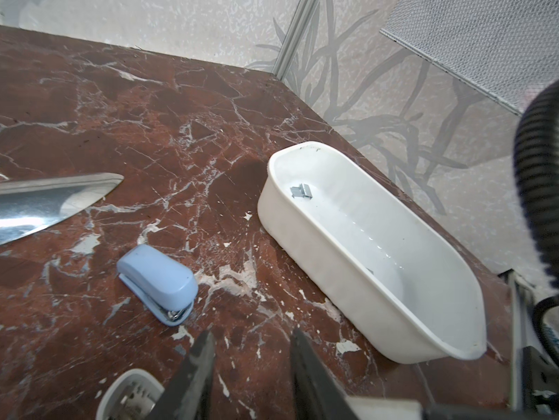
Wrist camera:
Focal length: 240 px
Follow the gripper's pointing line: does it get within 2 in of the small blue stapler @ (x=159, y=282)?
no

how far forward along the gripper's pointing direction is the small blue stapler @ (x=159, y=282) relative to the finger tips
2.3 in

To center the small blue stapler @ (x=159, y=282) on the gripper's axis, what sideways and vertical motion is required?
2.4 in to the left, 0.9 in down

